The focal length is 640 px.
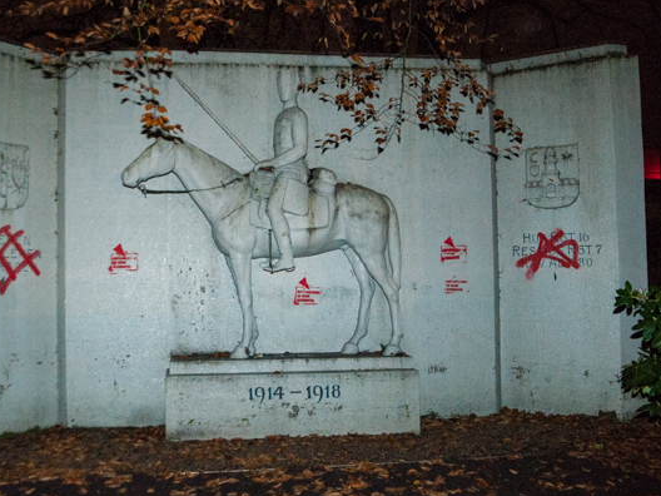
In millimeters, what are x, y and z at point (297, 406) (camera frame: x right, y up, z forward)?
(-324, -1509, 6189)

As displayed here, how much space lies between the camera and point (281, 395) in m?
6.16

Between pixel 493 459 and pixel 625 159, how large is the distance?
11.3 feet

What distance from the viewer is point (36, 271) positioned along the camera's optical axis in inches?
253

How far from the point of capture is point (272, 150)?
6.96m

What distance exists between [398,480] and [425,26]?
7.24m

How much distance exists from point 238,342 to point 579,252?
3.73 meters

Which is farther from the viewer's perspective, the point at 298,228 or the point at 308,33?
the point at 308,33

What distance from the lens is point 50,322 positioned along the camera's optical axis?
6531 mm

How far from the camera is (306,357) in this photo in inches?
251

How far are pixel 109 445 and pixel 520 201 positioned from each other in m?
5.02

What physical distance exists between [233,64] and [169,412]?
146 inches

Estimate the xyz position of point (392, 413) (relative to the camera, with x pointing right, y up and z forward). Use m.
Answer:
(0.59, -1.60, 6.37)

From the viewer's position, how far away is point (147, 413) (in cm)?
665

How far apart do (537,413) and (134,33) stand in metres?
7.60

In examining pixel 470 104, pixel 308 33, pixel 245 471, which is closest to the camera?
pixel 245 471

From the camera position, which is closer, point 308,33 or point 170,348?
point 170,348

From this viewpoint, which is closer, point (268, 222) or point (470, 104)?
point (268, 222)

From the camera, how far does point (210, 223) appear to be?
20.9 feet

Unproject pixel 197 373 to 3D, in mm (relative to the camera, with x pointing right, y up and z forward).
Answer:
(-1274, -1200, 6089)

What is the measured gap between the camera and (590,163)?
7.13 m

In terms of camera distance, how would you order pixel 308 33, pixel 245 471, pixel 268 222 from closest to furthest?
pixel 245 471, pixel 268 222, pixel 308 33

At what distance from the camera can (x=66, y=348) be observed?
647 centimetres
